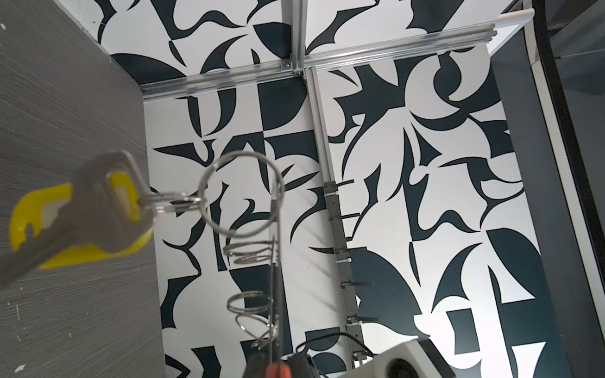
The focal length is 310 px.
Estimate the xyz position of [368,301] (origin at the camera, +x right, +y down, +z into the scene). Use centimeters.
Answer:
(15.7, 26.0, 77.9)

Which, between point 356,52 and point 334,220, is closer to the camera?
point 334,220

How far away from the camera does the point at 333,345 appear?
0.756 meters

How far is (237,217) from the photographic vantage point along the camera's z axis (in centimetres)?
79.6

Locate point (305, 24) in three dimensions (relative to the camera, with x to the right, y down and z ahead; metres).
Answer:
(0.001, -0.333, 0.685)

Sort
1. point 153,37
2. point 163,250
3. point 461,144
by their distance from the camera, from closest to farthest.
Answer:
point 153,37, point 163,250, point 461,144

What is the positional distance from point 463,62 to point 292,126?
0.488 meters

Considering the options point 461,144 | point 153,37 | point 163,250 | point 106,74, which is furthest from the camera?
point 461,144

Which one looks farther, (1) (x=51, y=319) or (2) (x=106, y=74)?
(2) (x=106, y=74)

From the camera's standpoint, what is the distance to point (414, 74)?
88.0cm

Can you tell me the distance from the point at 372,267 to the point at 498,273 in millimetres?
304

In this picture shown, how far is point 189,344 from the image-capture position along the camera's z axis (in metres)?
0.744

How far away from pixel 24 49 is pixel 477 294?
98.8 centimetres

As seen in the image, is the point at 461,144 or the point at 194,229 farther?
the point at 461,144

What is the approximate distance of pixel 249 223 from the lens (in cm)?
79.5

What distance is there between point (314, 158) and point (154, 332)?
0.543 m

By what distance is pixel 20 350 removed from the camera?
31.7 centimetres

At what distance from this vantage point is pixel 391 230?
2.657ft

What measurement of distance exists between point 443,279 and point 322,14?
0.652m

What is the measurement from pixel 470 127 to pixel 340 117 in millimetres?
337

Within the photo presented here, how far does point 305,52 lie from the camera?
83.0cm

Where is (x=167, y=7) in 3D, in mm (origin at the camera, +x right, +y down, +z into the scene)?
(-266, -331, 590)

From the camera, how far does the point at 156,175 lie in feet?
2.631
